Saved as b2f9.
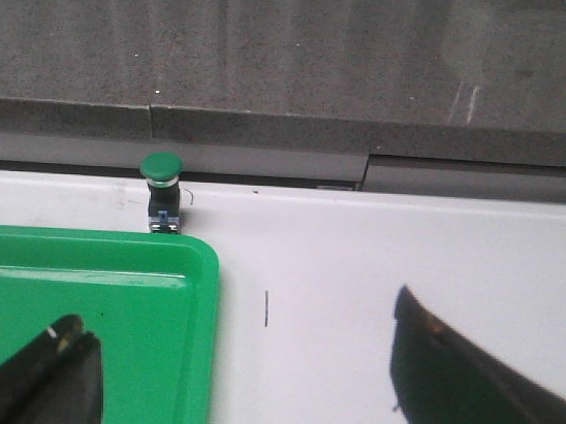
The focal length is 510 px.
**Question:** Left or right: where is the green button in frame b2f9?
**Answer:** Left.

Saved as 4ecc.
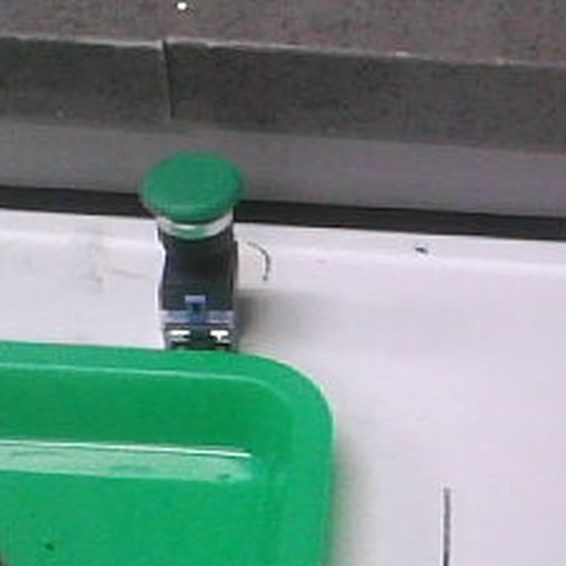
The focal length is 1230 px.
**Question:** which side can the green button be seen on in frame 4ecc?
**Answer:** Left.

